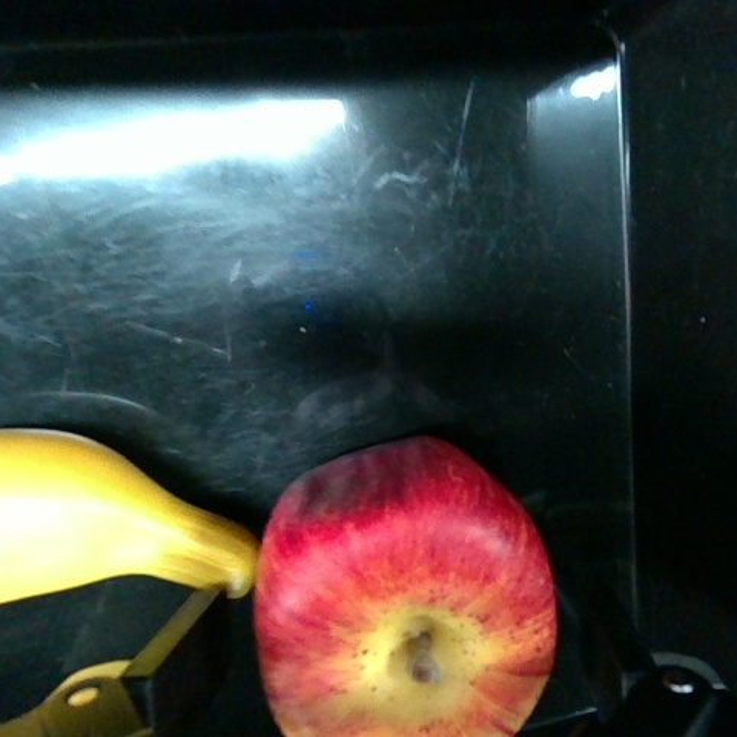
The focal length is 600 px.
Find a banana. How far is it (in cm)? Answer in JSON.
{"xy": [52, 513], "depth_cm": 12.9}
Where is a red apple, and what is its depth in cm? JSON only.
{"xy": [404, 614], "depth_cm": 11.4}
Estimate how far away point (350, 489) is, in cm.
12.9
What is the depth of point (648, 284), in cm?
16.5
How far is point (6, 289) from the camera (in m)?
0.14
